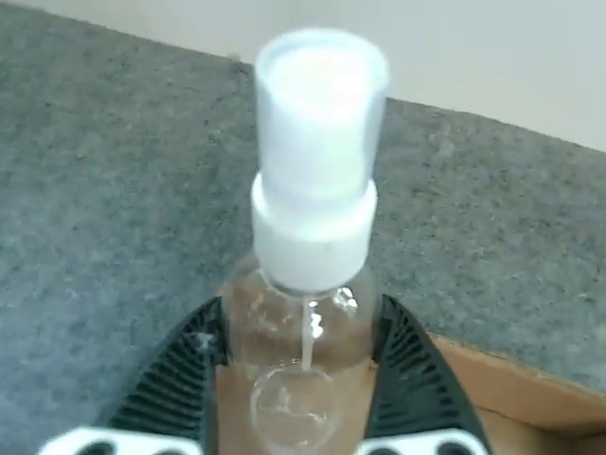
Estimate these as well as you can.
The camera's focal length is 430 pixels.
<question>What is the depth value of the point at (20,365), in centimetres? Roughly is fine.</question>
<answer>18 centimetres</answer>
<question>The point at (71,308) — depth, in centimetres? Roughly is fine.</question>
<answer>20 centimetres</answer>
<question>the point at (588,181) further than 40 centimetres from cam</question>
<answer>no</answer>
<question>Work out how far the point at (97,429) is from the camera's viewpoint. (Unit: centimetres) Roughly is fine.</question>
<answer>7 centimetres</answer>
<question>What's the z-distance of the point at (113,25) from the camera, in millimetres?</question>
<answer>328 millimetres</answer>
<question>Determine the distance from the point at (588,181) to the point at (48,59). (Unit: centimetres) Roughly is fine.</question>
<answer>37 centimetres</answer>
